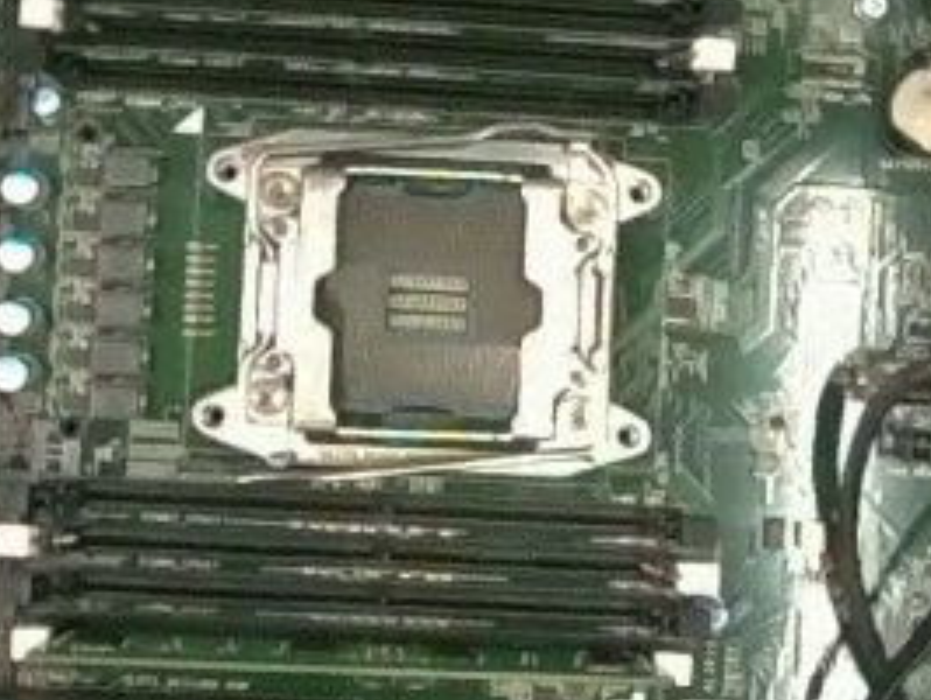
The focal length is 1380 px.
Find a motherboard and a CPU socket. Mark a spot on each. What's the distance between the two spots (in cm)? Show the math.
Motherboard: at (330, 323), depth ≈ 31.1 cm
CPU socket: at (432, 274), depth ≈ 31.4 cm
Difference across the image ≈ 2.5 cm
Depth difference = 31.4 - 31.1 = 0.3 cm
Distance = sqrt(difference across the image^2 + depth difference^2) = sqrt(2.5^2 + 0.3^2) = 2.5 cm
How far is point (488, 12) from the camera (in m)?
0.315
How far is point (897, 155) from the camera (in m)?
0.322
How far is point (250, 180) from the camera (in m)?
0.312
